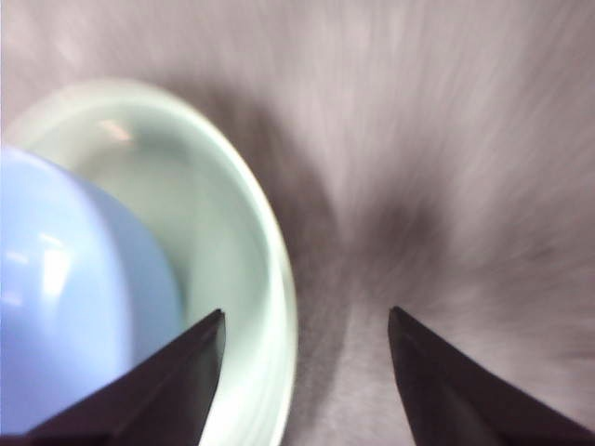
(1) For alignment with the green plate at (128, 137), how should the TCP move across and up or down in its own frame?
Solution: 8.7 cm left; 3.6 cm up
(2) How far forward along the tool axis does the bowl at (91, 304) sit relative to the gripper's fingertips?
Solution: 4.2 cm
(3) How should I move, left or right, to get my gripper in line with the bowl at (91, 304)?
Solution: Left
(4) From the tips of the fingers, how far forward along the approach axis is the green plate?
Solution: 10.3 cm
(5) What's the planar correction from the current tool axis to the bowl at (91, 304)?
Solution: 8.7 cm left; 2.0 cm down
